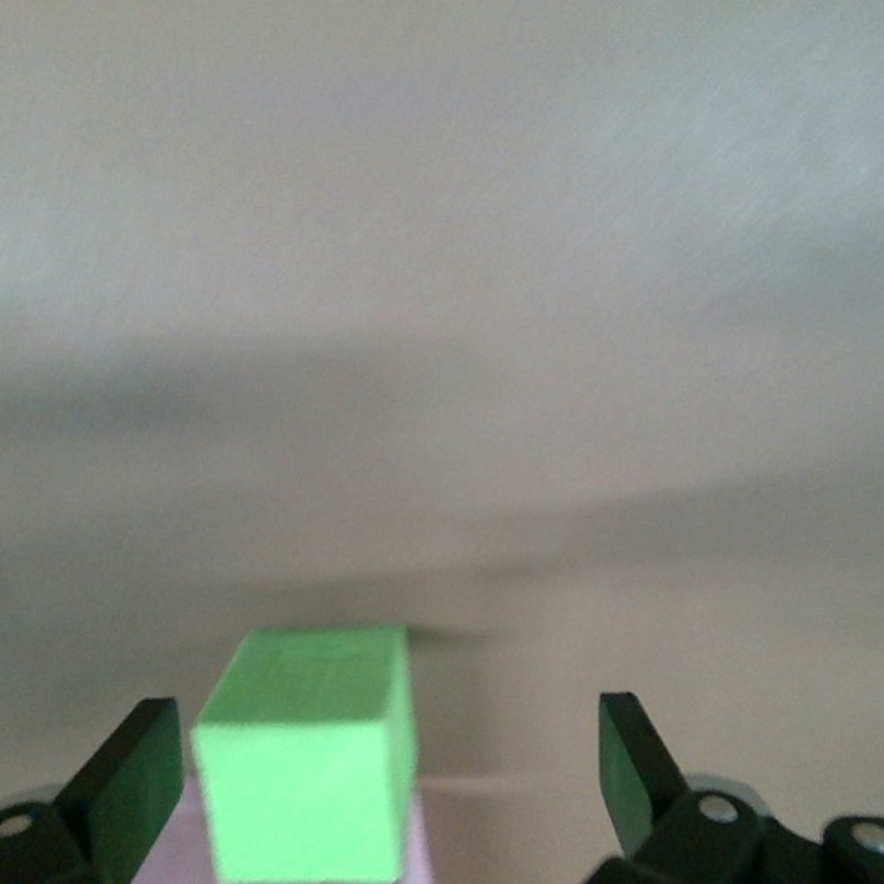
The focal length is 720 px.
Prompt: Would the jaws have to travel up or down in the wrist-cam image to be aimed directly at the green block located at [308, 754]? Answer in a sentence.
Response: To be aimed dead at the green block located at [308, 754], I should move in my camera view down.

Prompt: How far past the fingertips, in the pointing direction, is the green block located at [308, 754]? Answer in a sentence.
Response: The forward offset of the green block located at [308, 754] from the gripper's fingertips along the tool axis is 4.6cm.

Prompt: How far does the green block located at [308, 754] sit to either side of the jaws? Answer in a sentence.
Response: The side offset from the fingertips to the green block located at [308, 754] works out to 2.8cm left.

